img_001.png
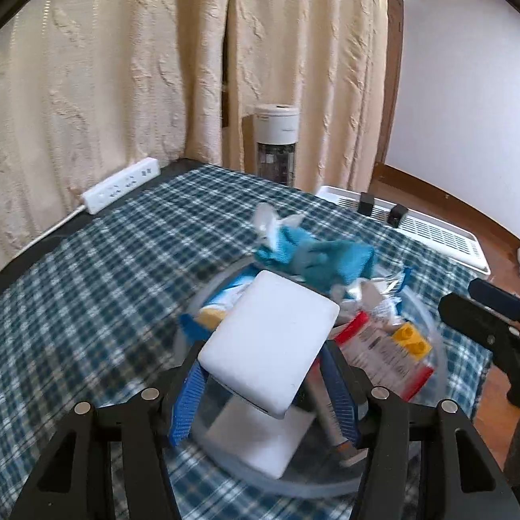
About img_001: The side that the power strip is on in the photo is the left.
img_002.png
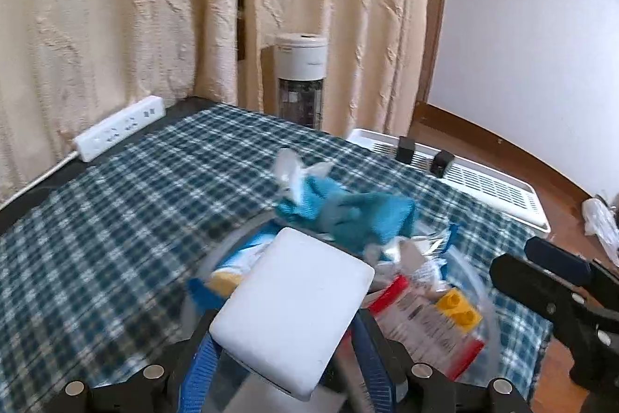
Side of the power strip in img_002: left.
